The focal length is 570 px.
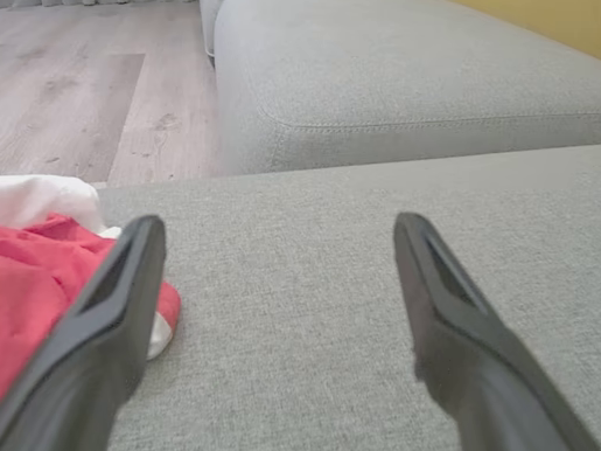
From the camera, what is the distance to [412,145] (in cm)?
66.0

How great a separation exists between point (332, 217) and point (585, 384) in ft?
0.553

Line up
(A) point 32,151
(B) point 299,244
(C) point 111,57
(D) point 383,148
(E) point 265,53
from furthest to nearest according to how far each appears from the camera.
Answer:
(C) point 111,57 → (A) point 32,151 → (E) point 265,53 → (D) point 383,148 → (B) point 299,244

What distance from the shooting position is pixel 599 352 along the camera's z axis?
0.824 feet

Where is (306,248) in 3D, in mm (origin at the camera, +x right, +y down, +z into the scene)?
(3, 12, 322)

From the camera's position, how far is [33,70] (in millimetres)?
2051

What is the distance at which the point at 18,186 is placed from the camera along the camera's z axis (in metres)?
0.312

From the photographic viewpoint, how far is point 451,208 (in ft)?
1.205

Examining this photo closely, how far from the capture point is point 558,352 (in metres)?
0.251

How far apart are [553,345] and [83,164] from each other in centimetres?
126.7

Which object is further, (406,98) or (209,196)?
(406,98)

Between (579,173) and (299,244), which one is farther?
(579,173)

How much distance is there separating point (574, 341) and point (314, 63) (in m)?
0.591

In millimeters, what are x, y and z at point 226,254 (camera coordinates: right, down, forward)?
(-41, 16, 319)

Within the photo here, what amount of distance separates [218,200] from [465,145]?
385 millimetres

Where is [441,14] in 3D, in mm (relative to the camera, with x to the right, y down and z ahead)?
(271, -404, 1078)

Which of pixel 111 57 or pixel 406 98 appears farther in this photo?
pixel 111 57

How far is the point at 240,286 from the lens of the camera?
0.290 meters

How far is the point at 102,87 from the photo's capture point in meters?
1.875

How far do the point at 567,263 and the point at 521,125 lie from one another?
0.414 m

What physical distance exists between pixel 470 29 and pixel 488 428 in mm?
963

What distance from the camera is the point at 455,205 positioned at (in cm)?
37.1

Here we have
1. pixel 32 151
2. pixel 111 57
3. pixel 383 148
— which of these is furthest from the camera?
pixel 111 57
